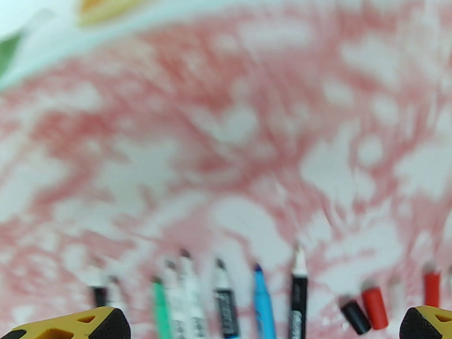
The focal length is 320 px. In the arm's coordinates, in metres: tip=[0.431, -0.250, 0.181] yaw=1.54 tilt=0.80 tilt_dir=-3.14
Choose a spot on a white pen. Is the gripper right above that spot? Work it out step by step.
White pen: at (198, 332)
Where the gripper would land: (253, 295)
Gap right in the picture ≈ -0.047 m
Gap up in the picture ≈ -0.033 m
Picture right, in the arm's axes = (cos(yaw), sin(yaw)) = (cos(1.54), sin(1.54)) = (0.031, 1.000)
Picture up, in the arm's axes = (-sin(yaw), cos(yaw)) = (-1.000, 0.031)
Move = gap right × picture right + gap up × picture up = -0.047 × (0.031, 1.000) + (-0.033) × (-1.000, 0.031) = (0.032, -0.048) m
New position = tip + move = (0.431, -0.250) + (0.032, -0.048) = (0.463, -0.298) m
Distance to move = √(0.032² + (-0.048)²) = 0.058 m
Lined up (within 0.02 m)? 0.058 ≥ 0.02, so no
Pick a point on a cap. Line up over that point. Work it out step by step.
Cap: at (353, 312)
Where the gripper would land: (253, 295)
Gap right in the picture ≈ 0.085 m
Gap up in the picture ≈ -0.019 m
Picture right, in the arm's axes = (cos(yaw), sin(yaw)) = (cos(1.54), sin(1.54)) = (0.031, 1.000)
Picture up, in the arm's axes = (-sin(yaw), cos(yaw)) = (-1.000, 0.031)
Move = gap right × picture right + gap up × picture up = 0.085 × (0.031, 1.000) + (-0.019) × (-1.000, 0.031) = (0.022, 0.084) m
New position = tip + move = (0.431, -0.250) + (0.022, 0.084) = (0.453, -0.166) m
Distance to move = √(0.022² + 0.084²) = 0.087 m
Lined up before the move (within 0.02 m)? 0.087 ≥ 0.02, so no
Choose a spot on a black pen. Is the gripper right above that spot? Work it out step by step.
Black pen: at (297, 330)
Where the gripper would land: (253, 295)
Gap right in the picture ≈ 0.036 m
Gap up in the picture ≈ -0.032 m
Picture right, in the arm's axes = (cos(yaw), sin(yaw)) = (cos(1.54), sin(1.54)) = (0.031, 1.000)
Picture up, in the arm's axes = (-sin(yaw), cos(yaw)) = (-1.000, 0.031)
Move = gap right × picture right + gap up × picture up = 0.036 × (0.031, 1.000) + (-0.032) × (-1.000, 0.031) = (0.033, 0.035) m
New position = tip + move = (0.431, -0.250) + (0.033, 0.035) = (0.464, -0.215) m
Distance to move = √(0.033² + 0.035²) = 0.048 m
Lined up (within 0.02 m)? 0.048 ≥ 0.02, so no
